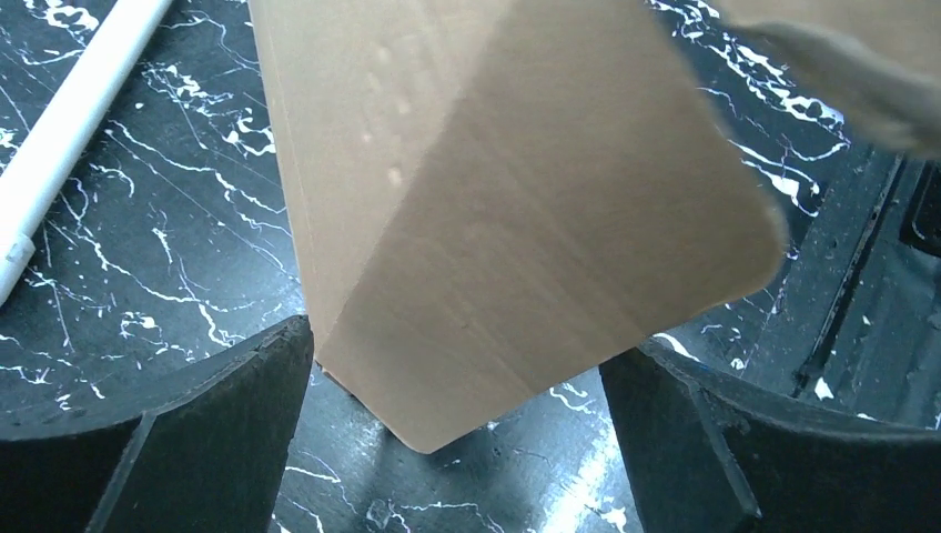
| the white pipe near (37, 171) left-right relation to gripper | left |
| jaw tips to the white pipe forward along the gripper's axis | 14 centimeters |
